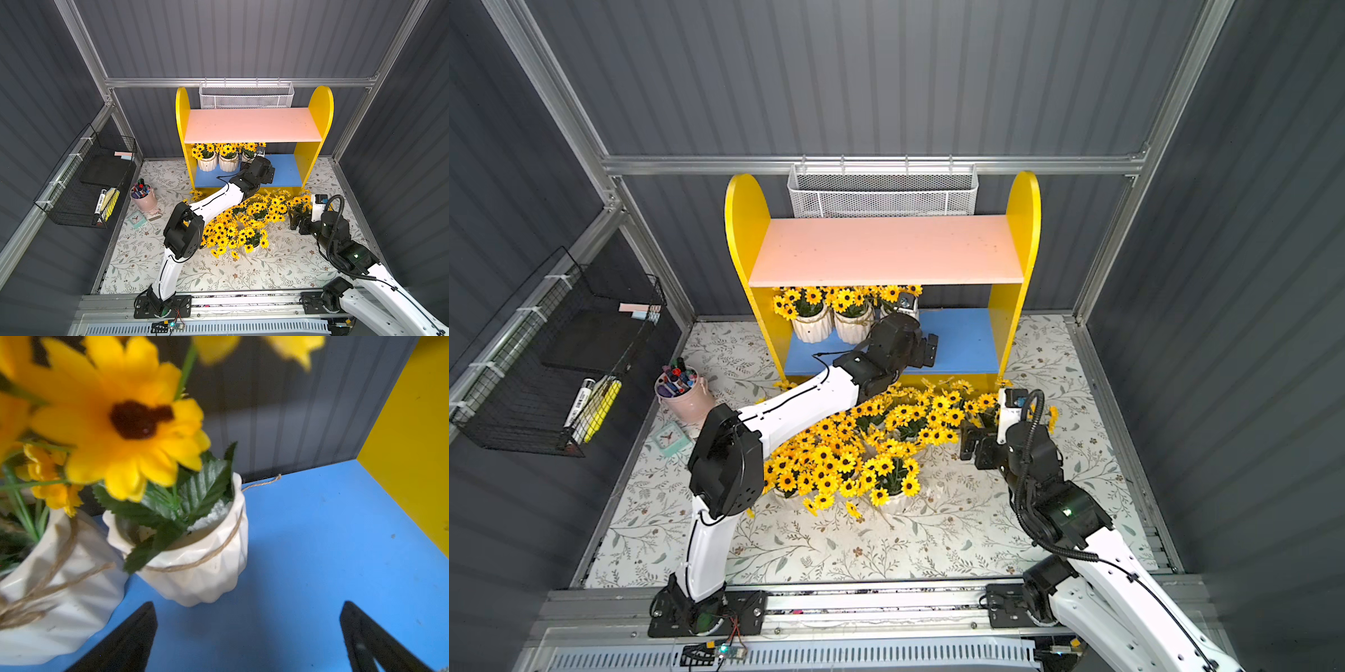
### State the up/down offset of the end pot near (199,569) from the gripper's pointing line in the gripper's own frame.
up: 0.010m

### sideways and vertical correction to aim the gripper at the neighbour pot near (51,591)?
left: 0.101m; up: 0.006m

### Compared with the jaws, is the end pot near (199,569) on the left or the right?
left

### If the hand keeps moving straight where it points, how far until the fingertips are level with the neighbour pot near (51,591)?
approximately 0.005m

